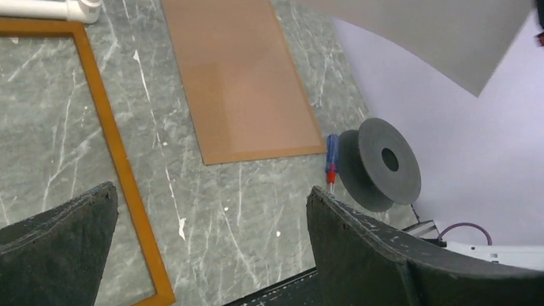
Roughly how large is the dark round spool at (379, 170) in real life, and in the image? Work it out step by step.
True size ≈ 16.7 cm
Opposite edges: (357, 130), (397, 203)
Size in pixels = sqrt((397 - 357)^2 + (203 - 130)^2) = 83 px
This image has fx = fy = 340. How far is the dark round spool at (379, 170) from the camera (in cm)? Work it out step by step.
Distance from the camera = focal length * true size / size in pixels = 340 * 16.7 / 83 = 68.4 cm
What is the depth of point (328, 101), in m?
0.805
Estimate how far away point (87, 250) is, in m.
0.115
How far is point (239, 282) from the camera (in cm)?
51.1
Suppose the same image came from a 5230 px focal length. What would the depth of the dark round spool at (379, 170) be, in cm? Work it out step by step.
Distance from the camera = focal length * true size / size in pixels = 5230 * 16.7 / 83 = 1052.3 cm
